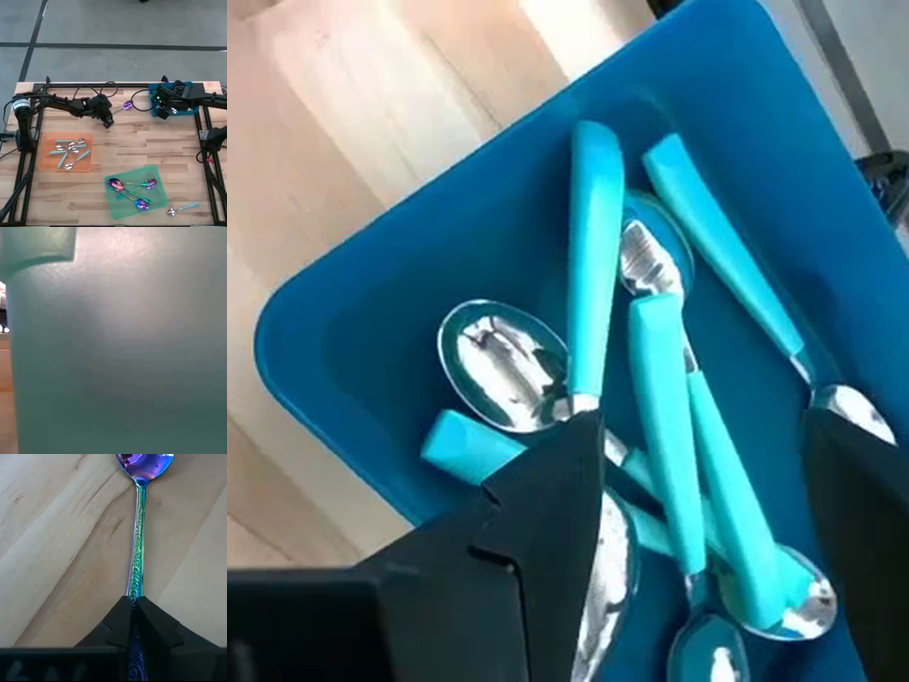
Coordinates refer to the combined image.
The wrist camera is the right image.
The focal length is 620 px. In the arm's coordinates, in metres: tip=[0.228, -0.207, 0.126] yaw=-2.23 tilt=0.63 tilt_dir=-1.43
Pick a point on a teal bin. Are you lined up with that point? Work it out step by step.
Teal bin: at (341, 325)
Where the gripper would land if lowered vertically: (540, 414)
Gap right in the image ≈ -0.062 m
Gap up in the image ≈ 0.029 m
Image right, in the arm's axes = (cos(yaw), sin(yaw)) = (cos(-2.23), sin(-2.23)) = (-0.612, -0.790)
Image up, in the arm's axes = (-sin(yaw), cos(yaw)) = (0.790, -0.612)
Move = gap right × image right + gap up × image up = -0.062 × (-0.612, -0.790) + 0.029 × (0.790, -0.612) = (0.061, 0.031) m
Goal = tip + move = (0.228, -0.207) + (0.061, 0.031) = (0.289, -0.176) m
Distance to move = √(0.061² + 0.031²) = 0.068 m
Lined up (within 0.02 m)? 0.068 ≥ 0.02, so no
